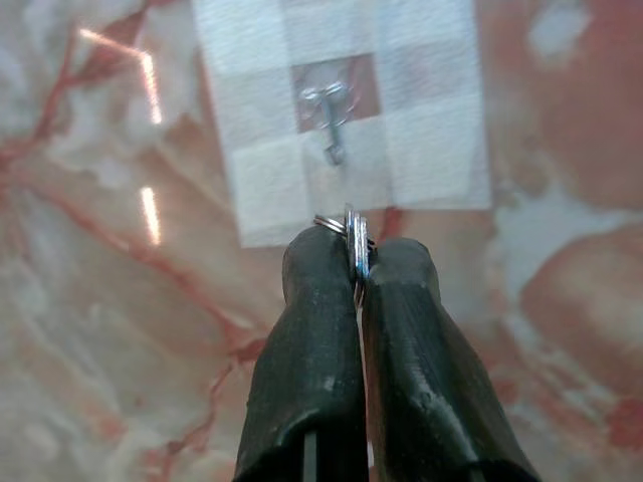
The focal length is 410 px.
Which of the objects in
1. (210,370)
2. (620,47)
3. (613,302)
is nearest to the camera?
(620,47)

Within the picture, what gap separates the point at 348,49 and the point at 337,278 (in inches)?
3.62

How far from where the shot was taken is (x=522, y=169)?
13.4 centimetres

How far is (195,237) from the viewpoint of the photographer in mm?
172

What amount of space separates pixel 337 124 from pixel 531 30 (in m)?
0.066

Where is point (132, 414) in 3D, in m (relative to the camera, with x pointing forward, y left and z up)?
(0.218, 0.104, -0.095)

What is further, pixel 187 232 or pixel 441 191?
pixel 187 232

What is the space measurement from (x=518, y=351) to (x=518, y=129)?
0.083 metres

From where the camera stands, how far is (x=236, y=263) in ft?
0.563

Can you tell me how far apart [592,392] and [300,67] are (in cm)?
16.2

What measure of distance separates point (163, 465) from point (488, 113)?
9.45 inches

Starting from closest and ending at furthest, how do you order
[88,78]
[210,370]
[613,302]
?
[613,302] → [88,78] → [210,370]

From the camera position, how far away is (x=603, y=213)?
0.436 ft

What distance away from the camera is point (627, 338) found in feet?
0.470

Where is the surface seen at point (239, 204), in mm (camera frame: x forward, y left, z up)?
(162, 34, 14)

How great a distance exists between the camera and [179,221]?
0.172 metres

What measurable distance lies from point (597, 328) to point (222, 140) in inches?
6.10

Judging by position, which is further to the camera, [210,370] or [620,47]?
[210,370]

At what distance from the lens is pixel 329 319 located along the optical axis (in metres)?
0.065

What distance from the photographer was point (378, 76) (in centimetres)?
13.5

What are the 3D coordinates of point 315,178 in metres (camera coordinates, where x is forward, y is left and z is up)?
(0.151, 0.003, 0.023)

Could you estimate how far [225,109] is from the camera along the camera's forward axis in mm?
151

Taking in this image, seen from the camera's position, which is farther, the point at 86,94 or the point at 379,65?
the point at 86,94
